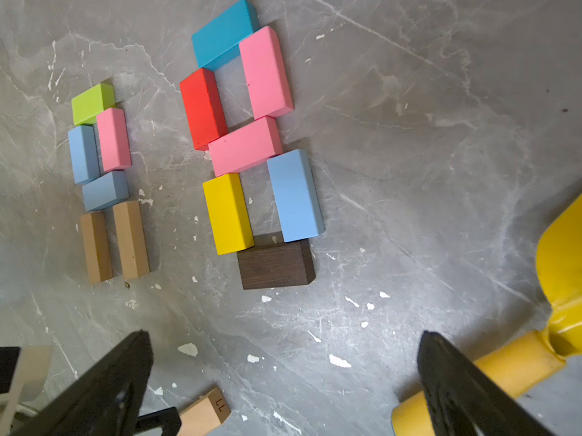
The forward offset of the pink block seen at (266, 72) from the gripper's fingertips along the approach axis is 16.4 cm.
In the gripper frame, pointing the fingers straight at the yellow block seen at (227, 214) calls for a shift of 4.3 cm left and 3.6 cm down.
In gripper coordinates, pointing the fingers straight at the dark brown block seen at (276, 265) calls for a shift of 0.3 cm left and 5.8 cm down.
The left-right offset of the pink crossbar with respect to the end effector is 2.7 cm left.
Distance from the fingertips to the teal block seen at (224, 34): 21.8 cm.
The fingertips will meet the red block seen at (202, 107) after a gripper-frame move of 6.7 cm left, 3.6 cm up and 18.2 cm forward.
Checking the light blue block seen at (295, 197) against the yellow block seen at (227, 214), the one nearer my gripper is the light blue block.
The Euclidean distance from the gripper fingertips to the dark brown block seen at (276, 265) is 12.0 cm.
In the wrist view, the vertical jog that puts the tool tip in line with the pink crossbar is 1.4 cm up.
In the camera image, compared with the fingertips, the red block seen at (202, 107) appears higher.
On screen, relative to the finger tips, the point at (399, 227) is higher.
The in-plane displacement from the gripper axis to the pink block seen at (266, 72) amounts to 1.1 cm left and 6.4 cm up.
